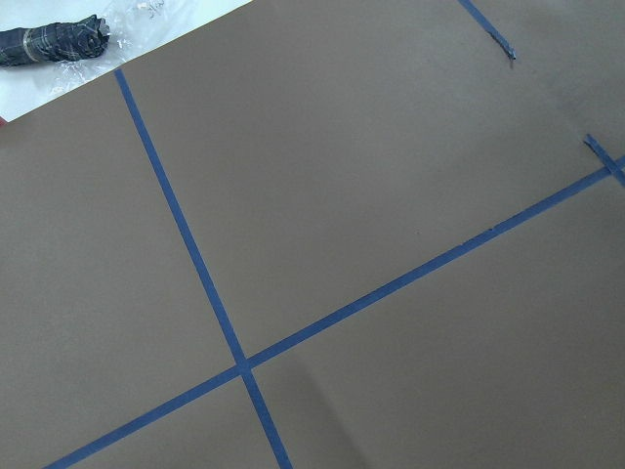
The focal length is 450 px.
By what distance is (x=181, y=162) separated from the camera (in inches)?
19.58

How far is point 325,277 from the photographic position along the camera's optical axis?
0.43 meters

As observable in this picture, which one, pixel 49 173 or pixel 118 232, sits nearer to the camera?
pixel 118 232

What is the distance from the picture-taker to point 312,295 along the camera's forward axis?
1.409 feet

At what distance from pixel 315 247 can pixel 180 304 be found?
14.3 centimetres

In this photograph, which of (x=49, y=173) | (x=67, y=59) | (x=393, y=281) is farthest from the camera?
(x=67, y=59)

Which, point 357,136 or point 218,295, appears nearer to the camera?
point 218,295

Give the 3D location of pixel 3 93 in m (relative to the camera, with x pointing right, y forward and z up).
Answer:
(-0.476, 0.694, 0.221)

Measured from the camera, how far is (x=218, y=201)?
0.47m

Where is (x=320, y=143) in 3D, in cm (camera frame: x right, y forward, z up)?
(0.8, 48.4, 10.0)

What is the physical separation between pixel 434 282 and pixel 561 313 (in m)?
0.11

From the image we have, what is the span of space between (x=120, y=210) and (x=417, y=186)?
1.026 feet

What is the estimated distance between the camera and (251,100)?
51.4 centimetres

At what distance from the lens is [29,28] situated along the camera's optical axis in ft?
2.27

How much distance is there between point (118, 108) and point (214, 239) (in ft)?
0.70

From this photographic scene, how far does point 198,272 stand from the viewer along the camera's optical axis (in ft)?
1.48

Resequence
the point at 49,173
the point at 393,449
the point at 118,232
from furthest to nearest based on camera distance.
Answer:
the point at 49,173 > the point at 118,232 > the point at 393,449

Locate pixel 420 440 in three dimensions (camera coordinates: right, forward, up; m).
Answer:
(0.089, 0.377, -0.169)

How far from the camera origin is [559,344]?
38.8 centimetres

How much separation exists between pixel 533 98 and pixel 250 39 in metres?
0.33

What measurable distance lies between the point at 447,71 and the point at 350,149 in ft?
0.46

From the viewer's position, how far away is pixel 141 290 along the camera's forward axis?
0.45 meters

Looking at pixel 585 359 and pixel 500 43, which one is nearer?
pixel 585 359
